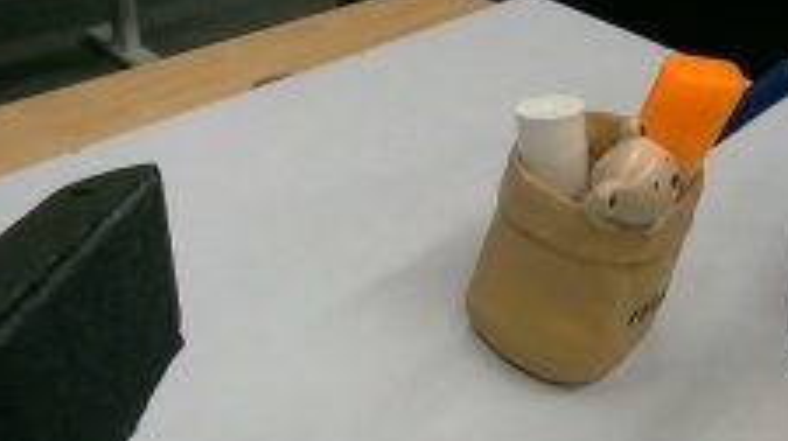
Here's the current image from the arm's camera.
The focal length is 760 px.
**Question:** Suppose the white cylinder located at (551, 113) is dragged straight away from the orange highlighter located at (702, 82). Which way does it move in the camera's view, left or right?
**Answer:** Left

**Question:** Counting items across the picture from one side, which side, left or right, should you count from for the orange highlighter located at (702, 82) to be counted after the white cylinder located at (551, 113)?
**Answer:** Left

**Question:** In pixel coordinates where y counts downward from the top row, which of the small tan pouch located at (569, 288) or the white cylinder located at (551, 113) has the larger y value?
**Answer:** The small tan pouch

